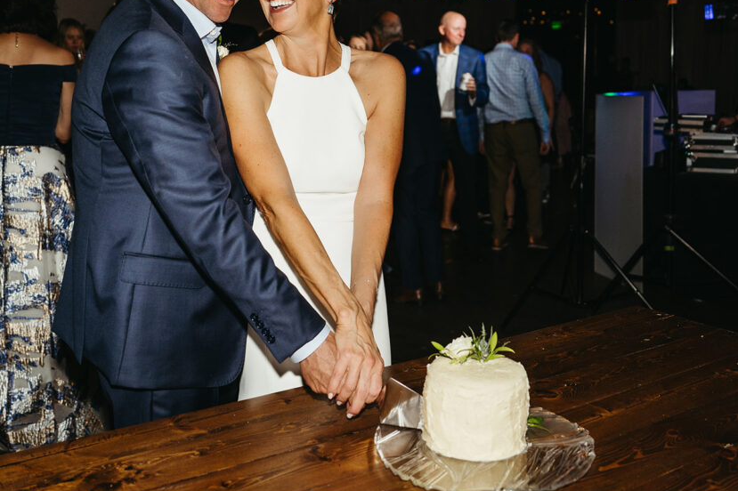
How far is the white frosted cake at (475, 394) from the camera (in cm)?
106.2
